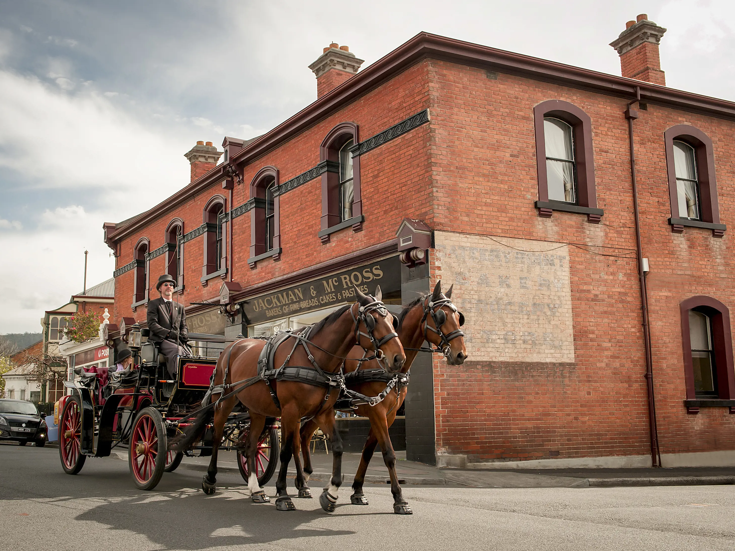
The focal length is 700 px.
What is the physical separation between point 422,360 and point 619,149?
6619 millimetres

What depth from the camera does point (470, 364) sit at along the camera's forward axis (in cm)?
1272

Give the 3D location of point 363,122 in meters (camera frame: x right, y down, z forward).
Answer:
(-0.09, -3.34, 15.25)

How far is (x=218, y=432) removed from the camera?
28.2 ft

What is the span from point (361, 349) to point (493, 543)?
3.58m

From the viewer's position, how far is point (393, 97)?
14.3 meters

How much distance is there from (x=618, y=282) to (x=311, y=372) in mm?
9237

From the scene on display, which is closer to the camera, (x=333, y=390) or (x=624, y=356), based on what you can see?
(x=333, y=390)

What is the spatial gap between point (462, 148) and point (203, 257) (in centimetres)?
1113

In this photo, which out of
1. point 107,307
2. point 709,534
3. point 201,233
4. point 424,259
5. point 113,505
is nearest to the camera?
point 709,534

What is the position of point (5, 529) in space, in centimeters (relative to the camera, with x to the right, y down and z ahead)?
(-315, 221, 616)

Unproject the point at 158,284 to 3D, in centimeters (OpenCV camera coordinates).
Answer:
(-295, 13, 996)

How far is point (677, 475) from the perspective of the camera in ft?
40.6

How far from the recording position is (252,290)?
61.4 feet

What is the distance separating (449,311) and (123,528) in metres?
3.96

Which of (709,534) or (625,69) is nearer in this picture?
(709,534)

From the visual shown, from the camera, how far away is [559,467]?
42.7 ft

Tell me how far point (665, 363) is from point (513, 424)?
412cm

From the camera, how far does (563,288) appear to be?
45.6 feet

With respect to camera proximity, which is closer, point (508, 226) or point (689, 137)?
point (508, 226)

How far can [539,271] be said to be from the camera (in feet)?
45.0

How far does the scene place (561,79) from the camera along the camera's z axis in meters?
14.6

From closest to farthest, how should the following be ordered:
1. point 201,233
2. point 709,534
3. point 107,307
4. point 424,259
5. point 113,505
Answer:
1. point 709,534
2. point 113,505
3. point 424,259
4. point 201,233
5. point 107,307
